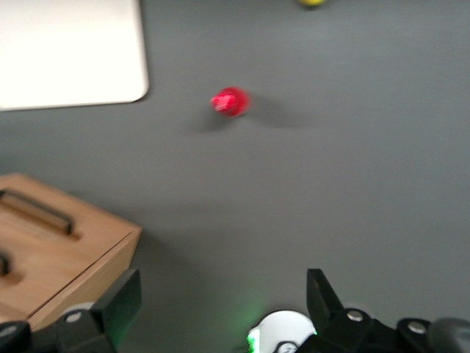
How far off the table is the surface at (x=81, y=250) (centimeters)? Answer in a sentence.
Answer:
Its height is 14.6 cm.
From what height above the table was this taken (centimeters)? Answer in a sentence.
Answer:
The camera is at 62.0 cm.
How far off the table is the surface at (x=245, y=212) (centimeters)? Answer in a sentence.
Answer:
Its height is 0.0 cm.
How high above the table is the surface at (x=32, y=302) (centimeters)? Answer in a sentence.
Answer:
Its height is 28.6 cm.
